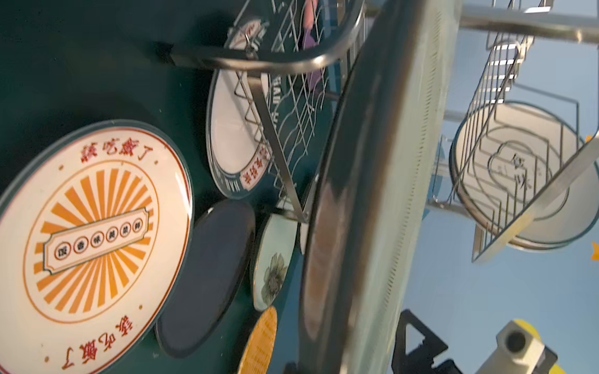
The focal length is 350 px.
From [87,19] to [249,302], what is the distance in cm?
48.8

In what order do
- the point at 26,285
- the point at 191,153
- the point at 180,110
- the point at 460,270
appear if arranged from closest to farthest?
1. the point at 26,285
2. the point at 180,110
3. the point at 191,153
4. the point at 460,270

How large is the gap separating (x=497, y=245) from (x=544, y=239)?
103 mm

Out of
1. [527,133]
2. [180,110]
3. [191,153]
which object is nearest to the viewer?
[180,110]

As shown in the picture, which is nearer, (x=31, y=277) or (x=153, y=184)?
(x=31, y=277)

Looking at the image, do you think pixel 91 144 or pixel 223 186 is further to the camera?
pixel 223 186

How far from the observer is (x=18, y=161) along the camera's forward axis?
207mm

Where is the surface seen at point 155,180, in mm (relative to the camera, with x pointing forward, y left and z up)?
(306, 122, 5)

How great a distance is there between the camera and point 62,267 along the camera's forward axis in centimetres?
24.5

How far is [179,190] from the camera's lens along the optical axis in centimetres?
32.9

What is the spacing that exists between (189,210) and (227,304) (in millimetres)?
194

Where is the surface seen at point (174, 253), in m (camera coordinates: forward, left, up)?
(0.343, 0.118, -0.058)

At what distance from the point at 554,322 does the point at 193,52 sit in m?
0.966

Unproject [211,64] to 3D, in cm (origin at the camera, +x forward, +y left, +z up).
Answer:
(27.8, 6.9, 9.0)

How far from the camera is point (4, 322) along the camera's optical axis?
213 millimetres

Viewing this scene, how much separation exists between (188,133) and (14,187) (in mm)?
171

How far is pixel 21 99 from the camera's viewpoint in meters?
0.200

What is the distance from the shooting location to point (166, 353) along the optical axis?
0.373 m

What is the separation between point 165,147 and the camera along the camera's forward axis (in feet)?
0.980

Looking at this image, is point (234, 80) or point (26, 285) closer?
point (26, 285)

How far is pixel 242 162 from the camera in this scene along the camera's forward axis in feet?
1.498

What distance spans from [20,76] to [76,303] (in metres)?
0.150

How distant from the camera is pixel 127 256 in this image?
0.299 metres
